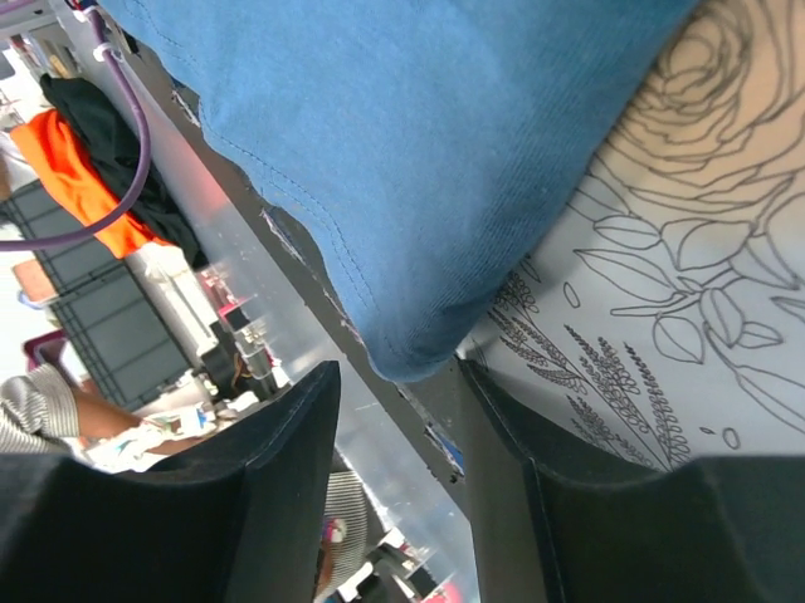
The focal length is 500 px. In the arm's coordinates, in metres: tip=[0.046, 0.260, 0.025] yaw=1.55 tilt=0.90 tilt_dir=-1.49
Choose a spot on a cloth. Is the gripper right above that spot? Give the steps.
Cloth: pixel (425, 132)
Where the gripper would land: (398, 370)
Gap right in the image ≈ -0.003 m
Gap up in the image ≈ 0.079 m
Image right, in the arm's axes = (cos(yaw), sin(yaw)) = (cos(1.55), sin(1.55)) = (0.021, 1.000)
Image up, in the arm's axes = (-sin(yaw), cos(yaw)) = (-1.000, 0.021)
Move = gap right × image right + gap up × image up = -0.003 × (0.021, 1.000) + 0.079 × (-1.000, 0.021) = (-0.079, -0.001) m
New position = tip + move = (0.046, 0.260) + (-0.079, -0.001) = (-0.033, 0.259) m
Length of the move = √((-0.079)² + (-0.001)²) = 0.079 m
Lined up (within 0.02 m)? 0.079 ≥ 0.02, so no
